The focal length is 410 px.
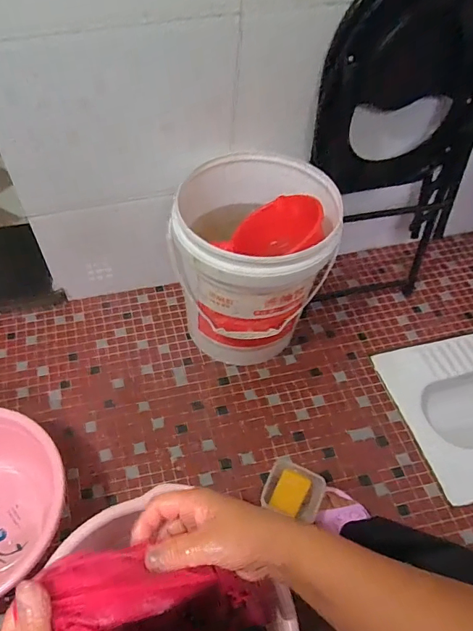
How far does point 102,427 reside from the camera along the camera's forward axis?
872 mm

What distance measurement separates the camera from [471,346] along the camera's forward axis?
1.125 m

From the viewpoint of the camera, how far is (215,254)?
764 mm

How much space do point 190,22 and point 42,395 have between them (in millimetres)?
753

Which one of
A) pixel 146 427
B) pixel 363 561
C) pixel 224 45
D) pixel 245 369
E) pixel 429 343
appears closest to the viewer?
pixel 363 561

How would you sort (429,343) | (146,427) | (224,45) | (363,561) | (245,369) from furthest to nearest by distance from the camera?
(429,343), (245,369), (146,427), (224,45), (363,561)

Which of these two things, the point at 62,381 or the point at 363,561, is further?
the point at 62,381

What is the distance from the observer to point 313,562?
298mm

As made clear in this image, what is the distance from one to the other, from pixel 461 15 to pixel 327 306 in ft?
1.846

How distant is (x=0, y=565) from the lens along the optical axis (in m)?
0.658

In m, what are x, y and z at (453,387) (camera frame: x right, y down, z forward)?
(0.592, 0.217, 1.204)

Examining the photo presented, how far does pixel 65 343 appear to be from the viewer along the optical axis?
0.982 m

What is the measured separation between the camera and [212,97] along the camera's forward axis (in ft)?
2.741

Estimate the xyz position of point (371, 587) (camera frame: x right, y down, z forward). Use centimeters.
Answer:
(9.9, 20.1, 28.4)

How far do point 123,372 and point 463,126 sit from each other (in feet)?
2.817

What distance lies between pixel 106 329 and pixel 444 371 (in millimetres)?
826

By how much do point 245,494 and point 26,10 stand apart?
869 mm

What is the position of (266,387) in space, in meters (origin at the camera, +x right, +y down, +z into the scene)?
(0.067, 0.174, 0.955)

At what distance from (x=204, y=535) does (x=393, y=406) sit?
764 mm

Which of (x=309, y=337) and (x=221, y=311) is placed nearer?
(x=221, y=311)

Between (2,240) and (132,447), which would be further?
(2,240)

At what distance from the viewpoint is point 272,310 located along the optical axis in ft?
2.809

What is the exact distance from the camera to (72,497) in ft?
2.509
